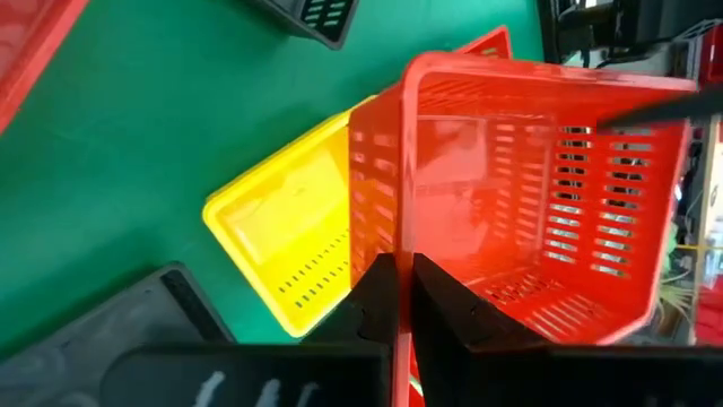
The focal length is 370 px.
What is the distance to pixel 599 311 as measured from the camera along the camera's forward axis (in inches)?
7.29

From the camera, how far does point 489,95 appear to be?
136 millimetres

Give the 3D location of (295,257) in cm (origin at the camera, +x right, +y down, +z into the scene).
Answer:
(-5.5, 4.1, 29.3)

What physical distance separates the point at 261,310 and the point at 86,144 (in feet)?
0.535

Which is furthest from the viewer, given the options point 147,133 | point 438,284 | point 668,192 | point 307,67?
point 307,67

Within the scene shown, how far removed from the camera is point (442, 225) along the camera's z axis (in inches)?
7.51

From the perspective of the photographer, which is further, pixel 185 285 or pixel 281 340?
pixel 281 340

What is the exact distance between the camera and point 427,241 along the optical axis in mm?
188

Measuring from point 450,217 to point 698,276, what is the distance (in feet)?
8.597

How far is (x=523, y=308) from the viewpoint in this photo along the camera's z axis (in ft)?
0.619

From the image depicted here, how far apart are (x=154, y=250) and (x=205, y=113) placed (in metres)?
0.095

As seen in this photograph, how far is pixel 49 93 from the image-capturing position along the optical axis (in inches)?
7.55

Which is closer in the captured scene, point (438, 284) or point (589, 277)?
point (438, 284)

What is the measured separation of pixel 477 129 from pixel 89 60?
0.703 feet

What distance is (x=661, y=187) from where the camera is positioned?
6.58 inches

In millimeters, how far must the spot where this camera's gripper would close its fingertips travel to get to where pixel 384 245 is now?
8

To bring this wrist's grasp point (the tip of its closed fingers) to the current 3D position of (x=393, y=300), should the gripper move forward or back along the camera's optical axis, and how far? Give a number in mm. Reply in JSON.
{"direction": "back", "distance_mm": 35}

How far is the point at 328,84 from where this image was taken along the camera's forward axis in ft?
0.971

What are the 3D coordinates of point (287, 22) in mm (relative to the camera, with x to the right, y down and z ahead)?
(-49, -116, 231)

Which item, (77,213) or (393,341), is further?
(77,213)

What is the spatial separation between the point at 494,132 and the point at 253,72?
16.9 cm

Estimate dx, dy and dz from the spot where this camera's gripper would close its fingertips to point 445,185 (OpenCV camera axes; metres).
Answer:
(0.031, -0.029, 0.080)

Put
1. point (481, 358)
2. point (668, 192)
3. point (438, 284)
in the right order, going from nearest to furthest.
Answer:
point (481, 358)
point (438, 284)
point (668, 192)

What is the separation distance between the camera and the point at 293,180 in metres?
0.283

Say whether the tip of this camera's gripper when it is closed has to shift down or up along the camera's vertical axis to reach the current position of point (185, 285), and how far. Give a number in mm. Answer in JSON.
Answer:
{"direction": "down", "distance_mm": 30}

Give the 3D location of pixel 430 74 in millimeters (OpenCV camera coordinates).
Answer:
(17, -33, 92)

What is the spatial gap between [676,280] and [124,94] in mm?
3290
